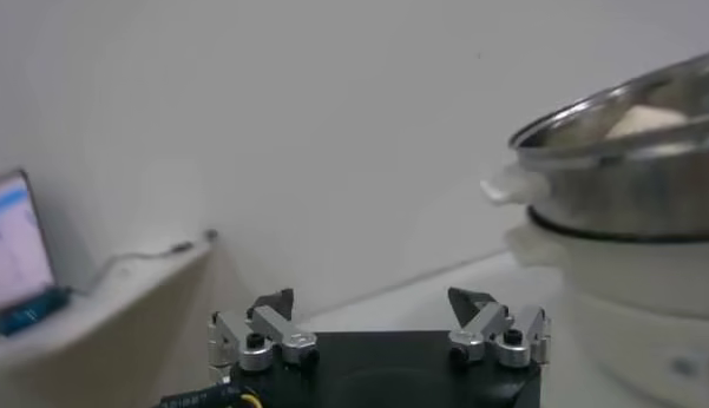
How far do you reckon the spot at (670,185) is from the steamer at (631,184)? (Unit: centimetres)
1.9cm
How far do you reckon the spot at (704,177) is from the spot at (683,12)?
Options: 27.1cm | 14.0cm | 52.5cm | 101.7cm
52.5cm
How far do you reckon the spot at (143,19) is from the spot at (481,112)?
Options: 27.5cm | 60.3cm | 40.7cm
60.3cm
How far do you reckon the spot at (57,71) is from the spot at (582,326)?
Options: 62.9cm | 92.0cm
92.0cm
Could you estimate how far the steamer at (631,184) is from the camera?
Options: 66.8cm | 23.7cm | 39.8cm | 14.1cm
23.7cm
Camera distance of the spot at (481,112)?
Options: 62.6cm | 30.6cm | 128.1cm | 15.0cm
62.6cm
